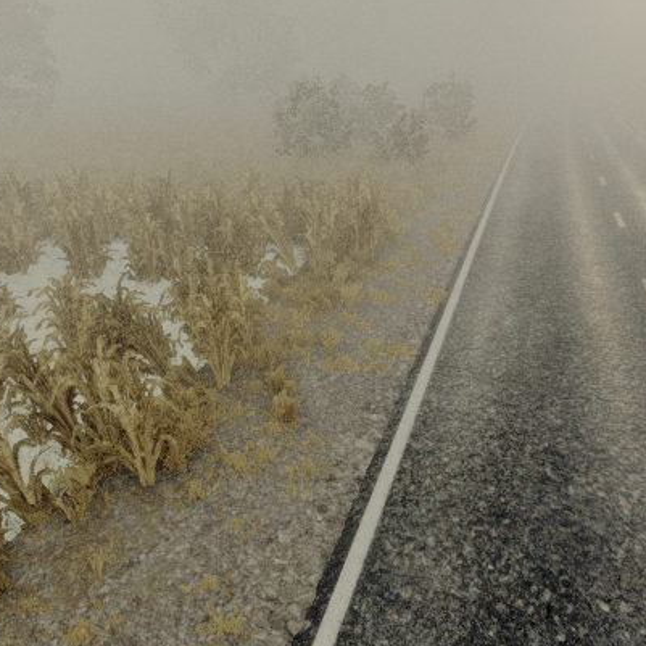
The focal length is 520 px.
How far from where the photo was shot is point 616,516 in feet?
18.9

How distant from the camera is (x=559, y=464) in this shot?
21.1ft

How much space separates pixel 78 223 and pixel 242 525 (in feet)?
29.0

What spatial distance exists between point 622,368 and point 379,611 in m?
5.74

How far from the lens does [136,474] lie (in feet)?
19.7

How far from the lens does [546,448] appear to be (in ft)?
21.9

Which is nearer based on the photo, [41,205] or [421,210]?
[41,205]

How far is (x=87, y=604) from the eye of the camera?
15.8 feet

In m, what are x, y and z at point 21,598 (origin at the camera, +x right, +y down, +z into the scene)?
(-2.83, 2.56, 4.82)

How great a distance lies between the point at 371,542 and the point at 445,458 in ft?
5.18

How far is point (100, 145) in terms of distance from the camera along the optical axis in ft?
91.4

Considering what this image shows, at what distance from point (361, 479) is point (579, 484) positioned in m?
2.41

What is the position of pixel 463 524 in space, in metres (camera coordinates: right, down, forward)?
(1.42, 2.05, 5.62)

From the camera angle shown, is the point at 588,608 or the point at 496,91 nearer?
the point at 588,608

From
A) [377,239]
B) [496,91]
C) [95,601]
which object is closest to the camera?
[95,601]

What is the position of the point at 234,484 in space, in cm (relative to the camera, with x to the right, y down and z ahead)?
(-107, 188, 618)

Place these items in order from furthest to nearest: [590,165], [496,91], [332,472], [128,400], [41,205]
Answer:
[496,91] > [590,165] > [41,205] > [332,472] > [128,400]

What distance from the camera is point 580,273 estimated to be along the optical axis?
11843mm

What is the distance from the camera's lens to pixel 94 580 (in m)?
5.00

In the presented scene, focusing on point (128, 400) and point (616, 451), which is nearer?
point (128, 400)

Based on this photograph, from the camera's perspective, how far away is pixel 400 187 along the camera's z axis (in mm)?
18450
